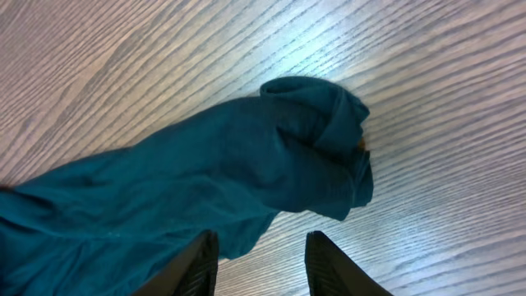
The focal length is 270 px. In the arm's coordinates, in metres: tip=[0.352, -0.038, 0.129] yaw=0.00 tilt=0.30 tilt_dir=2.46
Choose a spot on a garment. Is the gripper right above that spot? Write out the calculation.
Garment: pixel (264, 156)
Going straight down, the gripper lands at: (296, 155)
Error right in the image ≈ -0.027 m
Error up in the image ≈ -0.005 m
Image right, in the arm's axes = (cos(yaw), sin(yaw)) = (cos(0.00), sin(0.00)) = (1.000, 0.000)
Image up, in the arm's axes = (-sin(yaw), cos(yaw)) = (0.000, 1.000)
Move = error right · image right + error up · image up = -0.027 · (1.000, 0.000) + (-0.005) · (0.000, 1.000) = (-0.027, -0.005) m
New position = tip + move = (0.352, -0.038) + (-0.027, -0.005) = (0.325, -0.043) m
Length of the move = √((-0.027)² + (-0.005)²) = 0.027 m
Lined up (within 0.02 m)? 0.027 ≥ 0.02, so no
